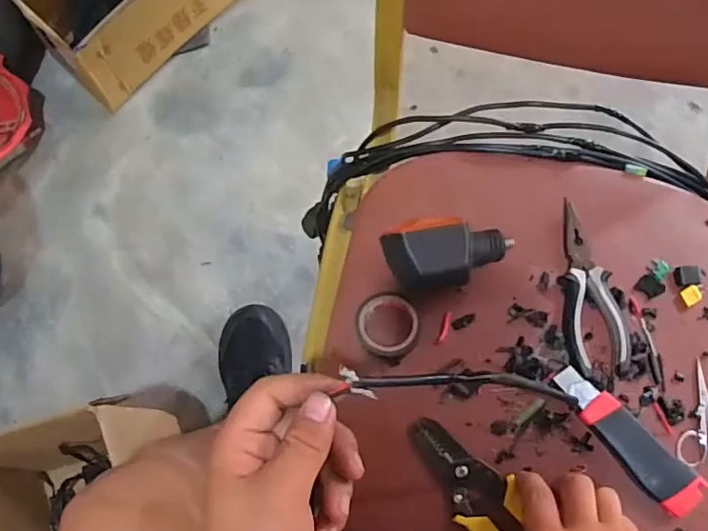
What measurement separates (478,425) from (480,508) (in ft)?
0.21

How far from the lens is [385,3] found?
0.46 m

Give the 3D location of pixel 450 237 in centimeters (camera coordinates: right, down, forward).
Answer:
(7.2, -2.1, 43.1)

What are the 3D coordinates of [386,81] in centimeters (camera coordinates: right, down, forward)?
(2.8, -17.4, 53.7)

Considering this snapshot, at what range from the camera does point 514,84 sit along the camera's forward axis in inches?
40.37

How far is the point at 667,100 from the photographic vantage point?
40.61 inches

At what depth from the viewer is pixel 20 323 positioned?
982 millimetres

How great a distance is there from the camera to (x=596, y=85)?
3.465ft

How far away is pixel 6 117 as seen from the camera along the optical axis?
1091 mm

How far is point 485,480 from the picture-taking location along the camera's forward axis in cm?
41.0

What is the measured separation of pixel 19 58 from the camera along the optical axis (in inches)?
43.51

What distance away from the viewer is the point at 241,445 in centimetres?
29.1

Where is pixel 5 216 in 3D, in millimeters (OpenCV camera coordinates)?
(-716, -74, 1036)
